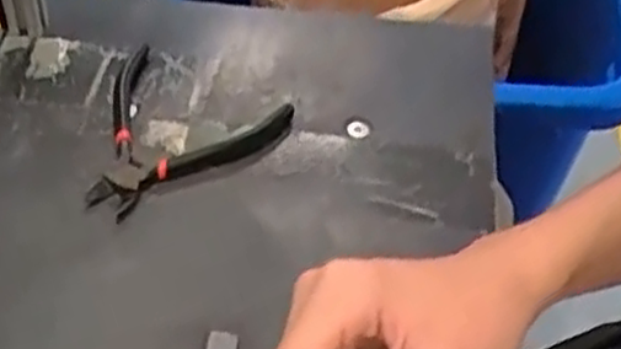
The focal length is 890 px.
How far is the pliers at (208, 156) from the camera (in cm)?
48.8
